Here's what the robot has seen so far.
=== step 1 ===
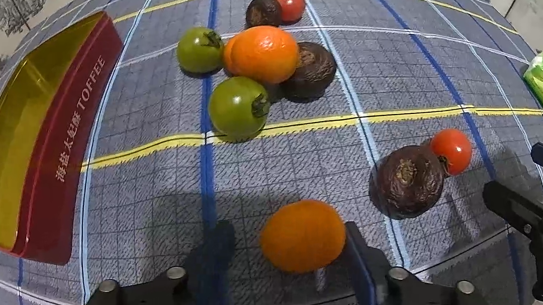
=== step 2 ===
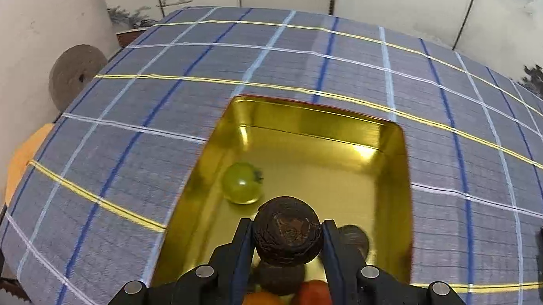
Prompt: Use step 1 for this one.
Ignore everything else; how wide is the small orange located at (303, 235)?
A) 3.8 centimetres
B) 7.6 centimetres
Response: A

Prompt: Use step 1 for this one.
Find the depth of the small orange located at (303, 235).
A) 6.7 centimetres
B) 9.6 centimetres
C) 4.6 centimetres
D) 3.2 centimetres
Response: B

